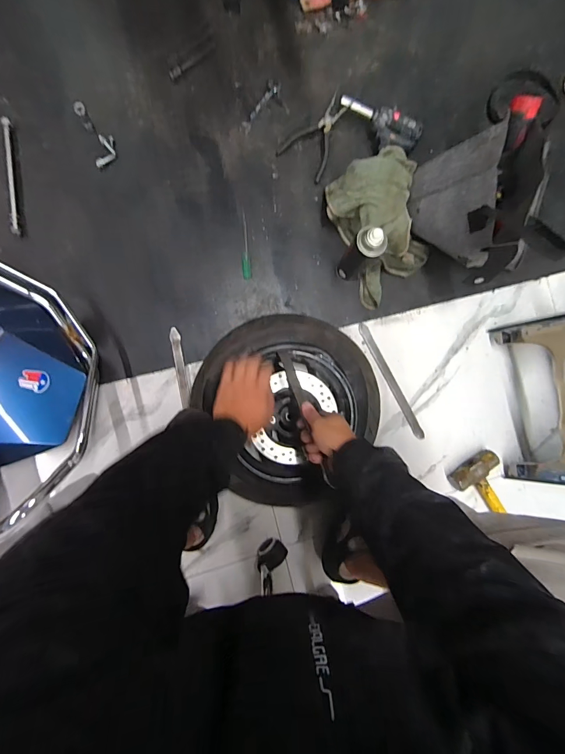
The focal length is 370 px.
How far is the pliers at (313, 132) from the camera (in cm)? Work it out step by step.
Edges: (336, 92), (316, 184)
Physical size across the view ≈ 21.2 cm
Size in the image = √((336 - 316)² + (184 - 92)²) = 94 px
Distance from the camera = focal length · physical size / size in the image = 370 · 21.2 / 94 = 83.4 cm
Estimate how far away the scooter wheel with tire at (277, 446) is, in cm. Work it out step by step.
Edges: (284, 313), (284, 507)
Physical size across the view ≈ 38.8 cm
Size in the image = 507 - 313 = 194 px
Distance from the camera = focal length · physical size / size in the image = 370 · 38.8 / 194 = 74.0 cm
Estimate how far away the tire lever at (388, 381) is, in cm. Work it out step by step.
Edges: (360, 324), (422, 439)
Physical size across the view ≈ 30.0 cm
Size in the image = √((422 - 360)² + (439 - 324)²) = 131 px
Distance from the camera = focal length · physical size / size in the image = 370 · 30.0 / 131 = 84.7 cm
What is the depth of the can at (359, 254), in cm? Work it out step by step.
Edges: (336, 271), (384, 233)
Physical size across the view ≈ 12.3 cm
Size in the image = √((384 - 336)² + (271 - 233)²) = 61 px
Distance from the camera = focal length · physical size / size in the image = 370 · 12.3 / 61 = 74.6 cm
